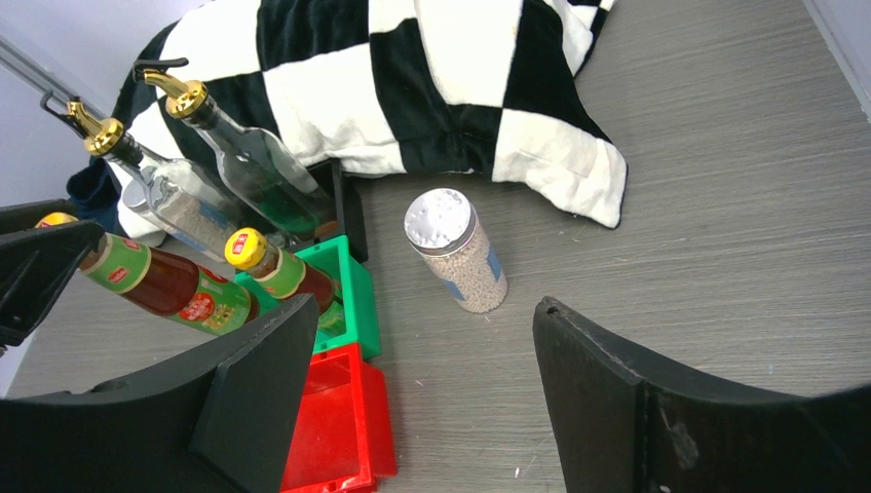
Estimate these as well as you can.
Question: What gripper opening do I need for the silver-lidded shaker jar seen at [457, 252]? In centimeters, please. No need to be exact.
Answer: 5 cm

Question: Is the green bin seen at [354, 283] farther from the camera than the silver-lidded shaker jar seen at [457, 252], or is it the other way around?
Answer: the green bin

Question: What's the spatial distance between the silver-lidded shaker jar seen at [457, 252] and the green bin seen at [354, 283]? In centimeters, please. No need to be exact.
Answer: 14 cm

